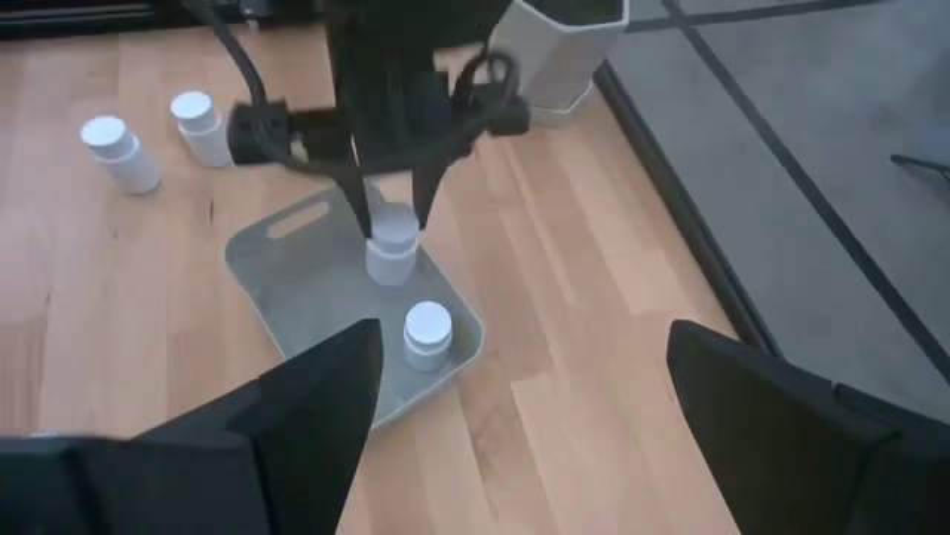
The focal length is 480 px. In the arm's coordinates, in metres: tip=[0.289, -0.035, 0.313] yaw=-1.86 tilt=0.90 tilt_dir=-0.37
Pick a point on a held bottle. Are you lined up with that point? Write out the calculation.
Held bottle: at (392, 244)
Spot straight below the gripper: (449, 497)
Offset right in the picture ≈ -0.052 m
Offset up in the picture ≈ 0.157 m
Picture right, in the arm's axes = (cos(yaw), sin(yaw)) = (cos(-1.86), sin(-1.86)) = (-0.285, -0.958)
Picture up, in the arm's axes = (-sin(yaw), cos(yaw)) = (0.958, -0.285)
Move = offset right × picture right + offset up × picture up = -0.052 × (-0.285, -0.958) + 0.157 × (0.958, -0.285) = (0.165, 0.005) m
Goal = tip + move = (0.289, -0.035) + (0.165, 0.005) = (0.454, -0.030) m
Distance to move = √(0.165² + 0.005²) = 0.165 m
Lined up (within 0.02 m)? 0.165 ≥ 0.02, so no
